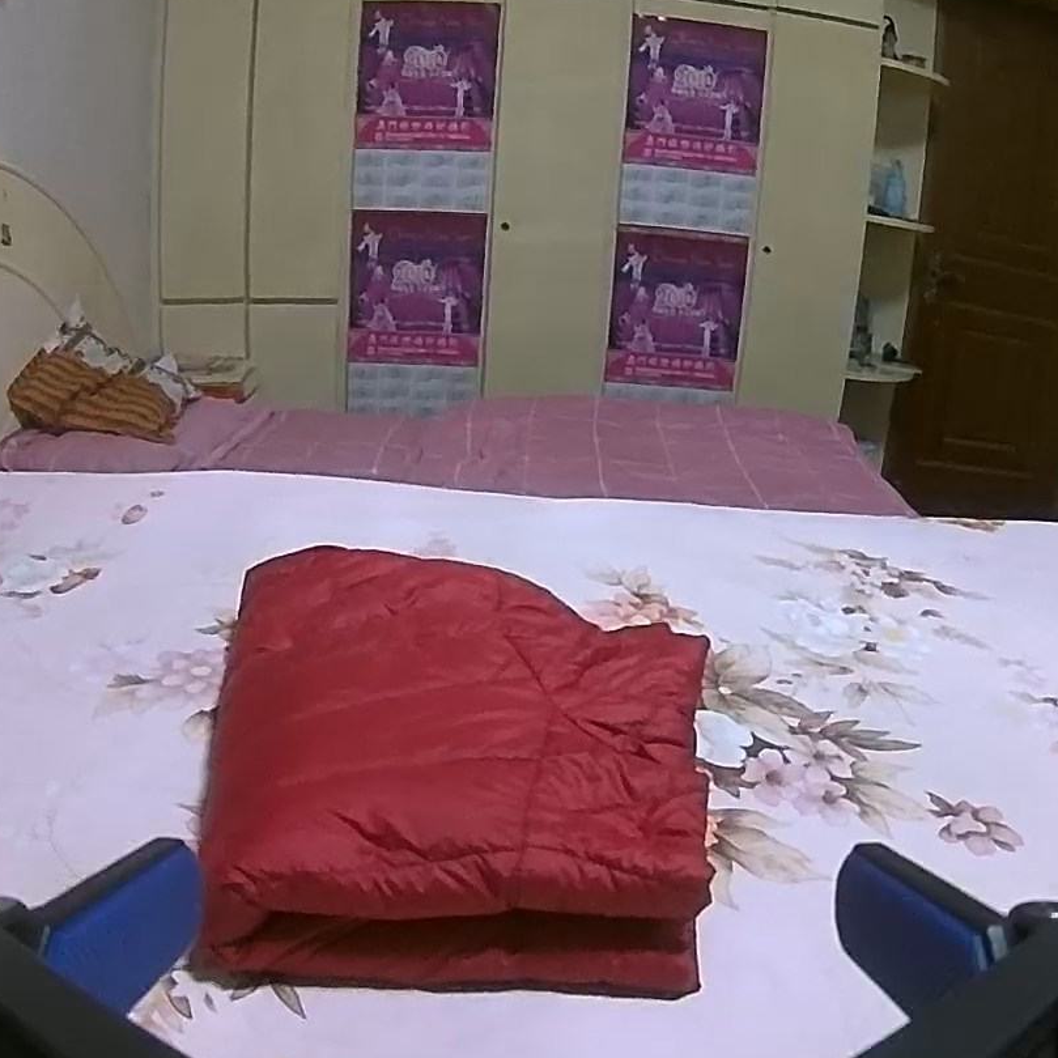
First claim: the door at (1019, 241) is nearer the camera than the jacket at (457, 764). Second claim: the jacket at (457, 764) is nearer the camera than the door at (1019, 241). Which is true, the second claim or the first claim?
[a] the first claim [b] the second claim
[b]
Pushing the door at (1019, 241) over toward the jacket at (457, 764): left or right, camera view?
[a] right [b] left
[b]
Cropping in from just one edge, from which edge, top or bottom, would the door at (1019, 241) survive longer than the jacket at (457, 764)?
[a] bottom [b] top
[a]
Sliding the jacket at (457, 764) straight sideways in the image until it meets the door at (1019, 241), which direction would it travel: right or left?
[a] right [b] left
[a]
